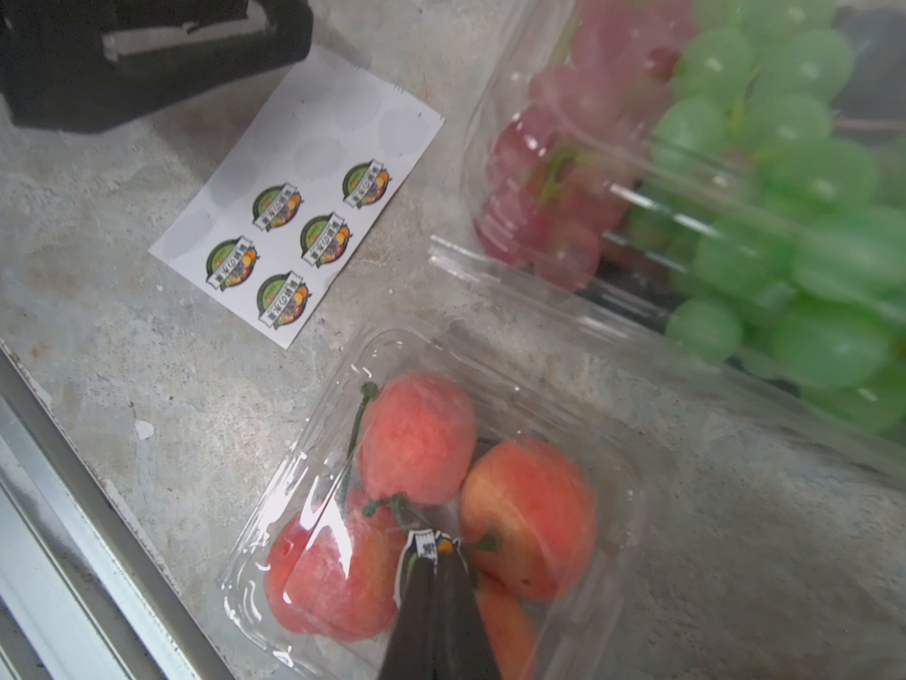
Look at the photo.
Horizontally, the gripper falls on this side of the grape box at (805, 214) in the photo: left
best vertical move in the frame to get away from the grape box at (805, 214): down
